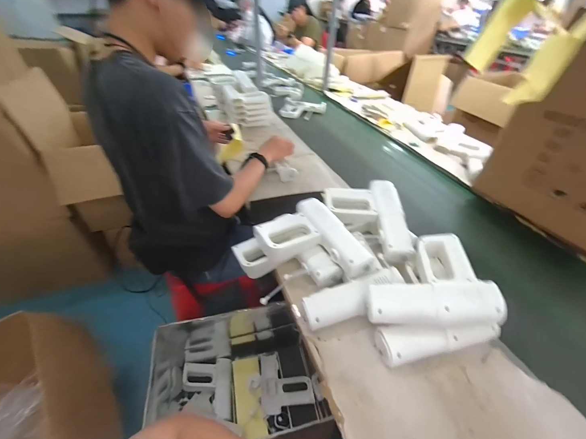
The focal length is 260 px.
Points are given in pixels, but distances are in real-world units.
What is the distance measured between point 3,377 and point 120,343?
317 mm

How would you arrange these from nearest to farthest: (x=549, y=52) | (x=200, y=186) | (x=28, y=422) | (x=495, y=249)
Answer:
(x=549, y=52) < (x=200, y=186) < (x=495, y=249) < (x=28, y=422)

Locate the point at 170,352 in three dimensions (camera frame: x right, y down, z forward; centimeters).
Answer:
(-46.1, 50.3, 99.6)

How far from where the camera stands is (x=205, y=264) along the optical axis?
0.832m

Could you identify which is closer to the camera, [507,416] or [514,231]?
[507,416]

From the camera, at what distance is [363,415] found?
0.406m

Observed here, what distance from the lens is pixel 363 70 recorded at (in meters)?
2.253

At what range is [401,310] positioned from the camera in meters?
0.440

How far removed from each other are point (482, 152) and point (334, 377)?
103.3 centimetres

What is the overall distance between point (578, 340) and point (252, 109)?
131.6 cm

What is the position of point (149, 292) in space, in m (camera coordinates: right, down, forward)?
(-0.585, 0.298, 1.077)

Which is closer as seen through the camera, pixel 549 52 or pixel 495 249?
pixel 549 52

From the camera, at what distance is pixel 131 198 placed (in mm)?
757

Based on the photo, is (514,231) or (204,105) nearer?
(514,231)

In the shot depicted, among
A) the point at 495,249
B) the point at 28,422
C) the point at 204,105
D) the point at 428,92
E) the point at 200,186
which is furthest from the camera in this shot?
the point at 428,92

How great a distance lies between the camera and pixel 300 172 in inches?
36.27

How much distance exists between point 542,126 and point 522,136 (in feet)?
0.144

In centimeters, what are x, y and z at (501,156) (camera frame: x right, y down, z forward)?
(59.0, -17.8, 74.2)

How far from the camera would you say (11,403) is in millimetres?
818

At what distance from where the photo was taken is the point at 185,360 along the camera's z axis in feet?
3.365

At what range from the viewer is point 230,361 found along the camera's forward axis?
42.24 inches

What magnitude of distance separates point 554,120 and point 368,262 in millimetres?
580

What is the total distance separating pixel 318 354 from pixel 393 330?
0.143 meters
